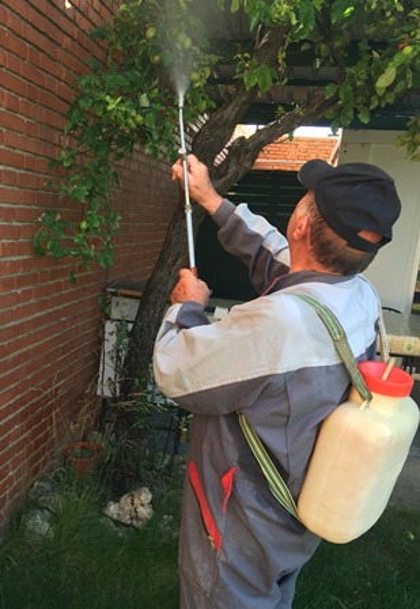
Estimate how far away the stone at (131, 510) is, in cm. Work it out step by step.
Endpoints: (104, 510), (153, 509)
Physical size ≈ 27.9 cm
Apparent size = sqrt((153 - 104)^2 + (510 - 509)^2) = 49 px
Focal length ≈ 540 px
Depth = focal length * physical size / apparent size = 540 * 27.9 / 49 = 307.5 cm
